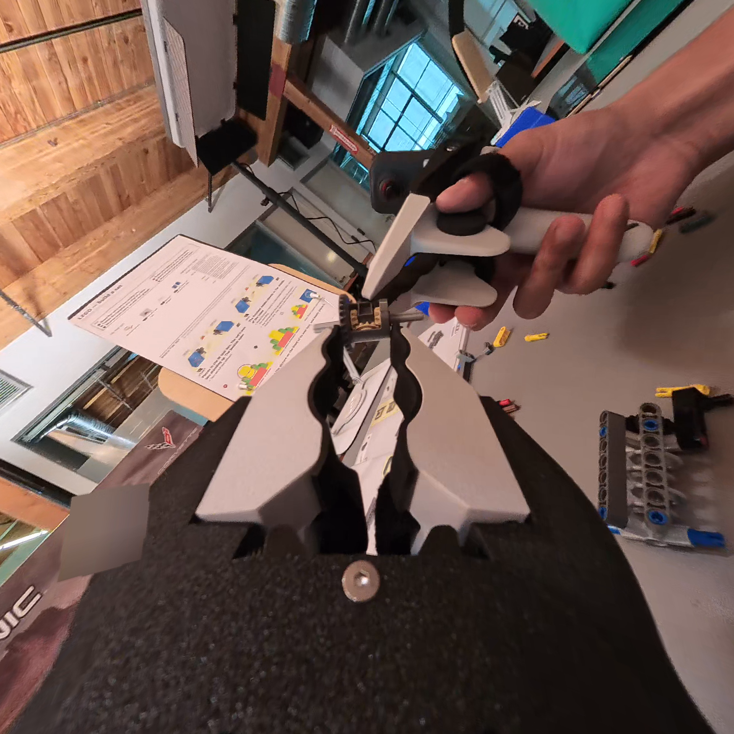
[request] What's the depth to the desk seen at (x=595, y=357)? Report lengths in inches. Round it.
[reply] The desk seen at (x=595, y=357) sits about 9 in away.
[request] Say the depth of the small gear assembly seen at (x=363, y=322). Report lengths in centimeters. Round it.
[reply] Looks like 15 cm.
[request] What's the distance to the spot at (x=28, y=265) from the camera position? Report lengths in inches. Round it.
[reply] Maybe 122 in.
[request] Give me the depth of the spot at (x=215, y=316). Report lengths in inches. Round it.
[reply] The spot at (x=215, y=316) sits about 23 in away.
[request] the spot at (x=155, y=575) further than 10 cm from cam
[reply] no
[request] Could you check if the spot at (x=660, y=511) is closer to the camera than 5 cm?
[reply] no
